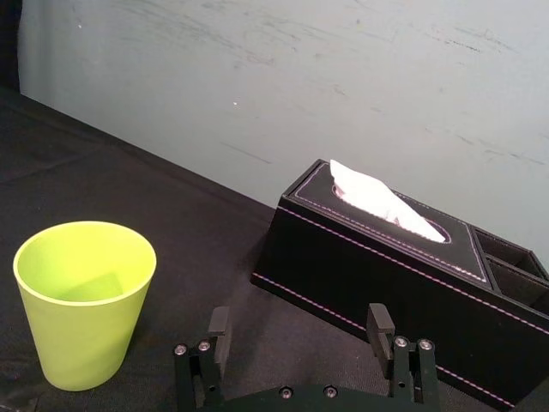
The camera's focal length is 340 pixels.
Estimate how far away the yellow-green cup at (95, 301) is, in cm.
20.2
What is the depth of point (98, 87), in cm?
78.3
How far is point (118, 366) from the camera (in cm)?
20.6
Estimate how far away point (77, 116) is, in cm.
83.7
